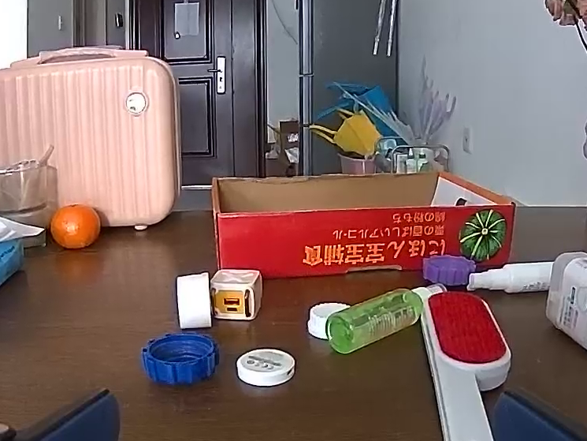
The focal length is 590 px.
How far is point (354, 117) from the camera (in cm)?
296.9
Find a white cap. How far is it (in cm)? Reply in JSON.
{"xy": [194, 300], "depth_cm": 46.4}
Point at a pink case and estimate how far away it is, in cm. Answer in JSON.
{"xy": [76, 141], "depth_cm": 74.0}
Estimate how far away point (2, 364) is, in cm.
40.8
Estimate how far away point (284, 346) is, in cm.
45.5
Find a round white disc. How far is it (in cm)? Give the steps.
Position in the image: (266, 368)
Edge pixels: (235, 368), (295, 368)
Apparent size = 295 - 235 = 60 px
Actual size: about 4.1 cm
Distance from the camera = focal length * actual size / apparent size = 590 * 4.1 / 60 = 40.3 cm
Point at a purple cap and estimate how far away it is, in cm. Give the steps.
Position in the image: (447, 269)
Edge pixels: (422, 269), (472, 273)
Apparent size = sqrt((472 - 422)^2 + (273 - 269)^2) = 50 px
Actual size: about 5.0 cm
Distance from the camera = focal length * actual size / apparent size = 590 * 5.0 / 50 = 59.0 cm
